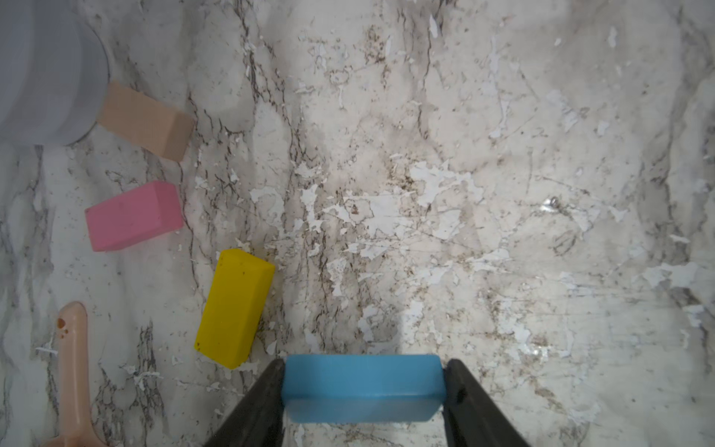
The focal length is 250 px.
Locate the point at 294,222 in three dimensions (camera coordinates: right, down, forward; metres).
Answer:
(-0.042, -0.003, 0.158)

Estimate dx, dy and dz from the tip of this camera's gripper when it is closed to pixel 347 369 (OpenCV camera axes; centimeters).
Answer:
(-0.5, -0.4, -0.7)

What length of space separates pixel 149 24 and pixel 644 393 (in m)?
0.37

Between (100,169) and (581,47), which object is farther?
(100,169)

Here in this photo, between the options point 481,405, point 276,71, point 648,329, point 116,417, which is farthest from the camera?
point 116,417

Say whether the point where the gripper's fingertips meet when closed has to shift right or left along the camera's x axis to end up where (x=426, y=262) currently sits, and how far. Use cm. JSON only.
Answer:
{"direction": "right", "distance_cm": 3.7}

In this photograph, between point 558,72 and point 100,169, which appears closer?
point 558,72

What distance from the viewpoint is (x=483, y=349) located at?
13.7cm

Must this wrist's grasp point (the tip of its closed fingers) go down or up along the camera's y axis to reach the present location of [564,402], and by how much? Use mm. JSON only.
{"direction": "down", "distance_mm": 34}

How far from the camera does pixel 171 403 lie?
176mm

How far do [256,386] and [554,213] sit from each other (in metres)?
0.15

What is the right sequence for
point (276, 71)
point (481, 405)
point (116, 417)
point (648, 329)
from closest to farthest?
point (481, 405) < point (648, 329) < point (276, 71) < point (116, 417)

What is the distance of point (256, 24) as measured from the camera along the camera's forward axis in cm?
16.4

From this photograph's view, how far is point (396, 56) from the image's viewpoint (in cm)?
14.8

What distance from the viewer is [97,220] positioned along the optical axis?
0.554 ft

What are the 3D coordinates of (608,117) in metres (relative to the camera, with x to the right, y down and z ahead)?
(0.126, -0.053, 0.128)

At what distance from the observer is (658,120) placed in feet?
0.41

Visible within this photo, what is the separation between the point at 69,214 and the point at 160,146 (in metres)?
0.11

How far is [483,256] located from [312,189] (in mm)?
105

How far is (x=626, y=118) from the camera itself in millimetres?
126

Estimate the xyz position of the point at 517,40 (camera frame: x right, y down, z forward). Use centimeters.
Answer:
(8.5, -9.6, 13.7)

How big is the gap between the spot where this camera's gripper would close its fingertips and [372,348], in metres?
0.06

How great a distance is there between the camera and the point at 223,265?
149 mm

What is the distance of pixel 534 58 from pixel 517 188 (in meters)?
0.07

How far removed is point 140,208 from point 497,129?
223 millimetres

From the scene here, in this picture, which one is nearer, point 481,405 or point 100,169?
point 481,405

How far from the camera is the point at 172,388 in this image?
175mm
